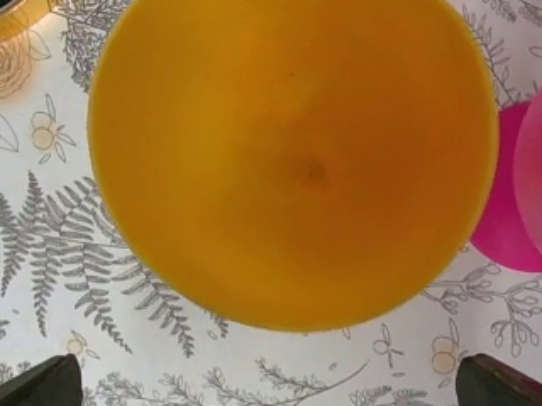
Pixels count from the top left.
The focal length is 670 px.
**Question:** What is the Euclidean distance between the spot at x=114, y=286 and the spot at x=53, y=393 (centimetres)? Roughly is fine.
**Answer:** About 18 centimetres, straight-line.

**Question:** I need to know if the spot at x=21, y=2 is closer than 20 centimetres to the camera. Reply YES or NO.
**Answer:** NO.

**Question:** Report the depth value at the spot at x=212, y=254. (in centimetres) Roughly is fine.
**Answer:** It's about 16 centimetres away.

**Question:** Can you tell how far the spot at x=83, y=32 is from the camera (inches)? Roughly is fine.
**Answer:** Somewhere near 12 inches.

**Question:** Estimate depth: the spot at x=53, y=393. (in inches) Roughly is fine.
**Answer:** Around 5 inches.

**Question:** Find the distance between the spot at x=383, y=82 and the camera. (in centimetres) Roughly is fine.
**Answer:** Close to 16 centimetres.

